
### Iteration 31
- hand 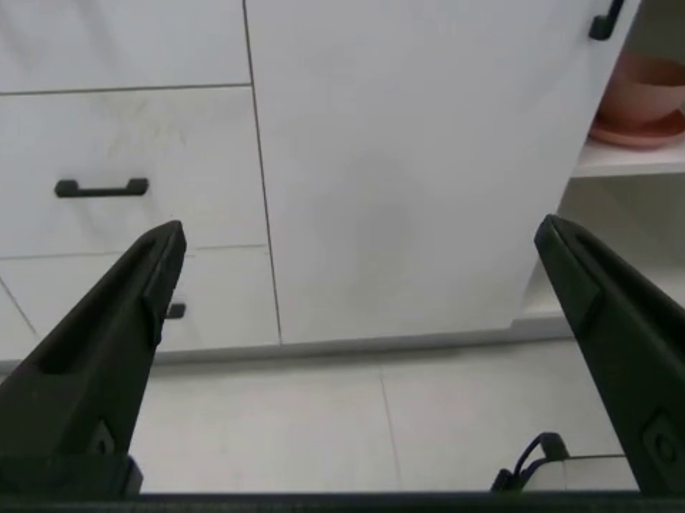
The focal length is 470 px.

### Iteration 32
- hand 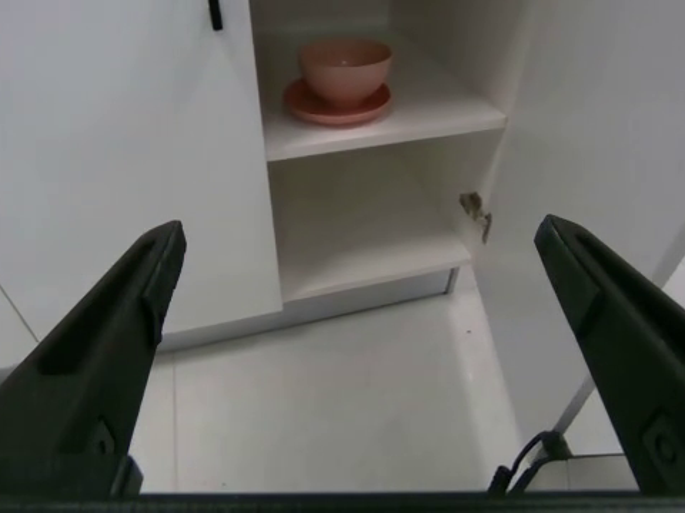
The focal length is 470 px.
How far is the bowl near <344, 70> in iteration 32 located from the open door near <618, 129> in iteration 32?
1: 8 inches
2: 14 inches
2
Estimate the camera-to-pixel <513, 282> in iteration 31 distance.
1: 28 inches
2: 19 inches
1
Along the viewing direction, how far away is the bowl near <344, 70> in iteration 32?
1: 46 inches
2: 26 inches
2
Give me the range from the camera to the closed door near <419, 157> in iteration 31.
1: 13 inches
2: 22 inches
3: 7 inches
2
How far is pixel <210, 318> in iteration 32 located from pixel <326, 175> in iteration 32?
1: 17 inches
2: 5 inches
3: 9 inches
1
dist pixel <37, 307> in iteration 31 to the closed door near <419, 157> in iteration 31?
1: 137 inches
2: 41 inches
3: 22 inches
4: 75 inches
3
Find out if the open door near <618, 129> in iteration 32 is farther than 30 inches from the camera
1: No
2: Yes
1
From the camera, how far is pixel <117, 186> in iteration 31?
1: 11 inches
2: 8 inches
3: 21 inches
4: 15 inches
3
